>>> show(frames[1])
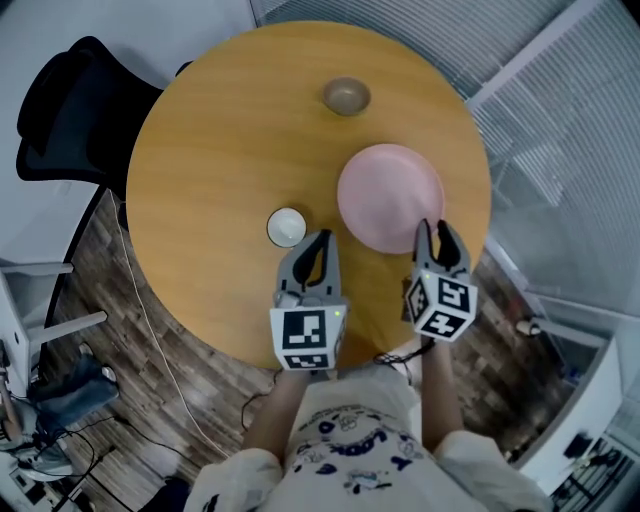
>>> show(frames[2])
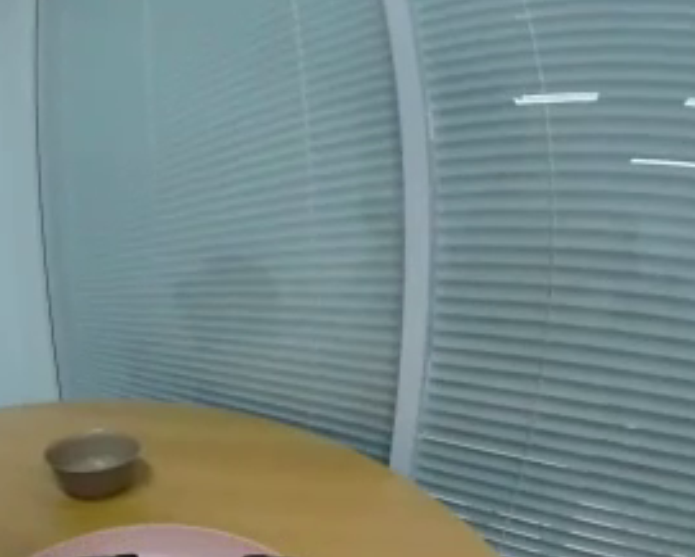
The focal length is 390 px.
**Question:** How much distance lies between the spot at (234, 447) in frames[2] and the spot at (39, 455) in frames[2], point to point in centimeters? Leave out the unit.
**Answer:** 28.0

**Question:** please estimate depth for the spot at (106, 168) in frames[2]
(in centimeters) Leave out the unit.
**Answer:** 80.7

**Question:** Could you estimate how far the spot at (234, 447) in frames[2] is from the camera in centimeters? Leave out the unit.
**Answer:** 47.9

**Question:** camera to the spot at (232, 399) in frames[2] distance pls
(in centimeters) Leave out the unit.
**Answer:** 67.6

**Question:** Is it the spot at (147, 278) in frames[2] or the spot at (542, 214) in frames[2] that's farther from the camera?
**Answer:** spot at (147, 278) in frames[2]

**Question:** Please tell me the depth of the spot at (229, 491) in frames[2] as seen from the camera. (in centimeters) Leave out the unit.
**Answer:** 36.6

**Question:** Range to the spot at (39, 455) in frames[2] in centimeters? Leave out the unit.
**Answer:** 36.4

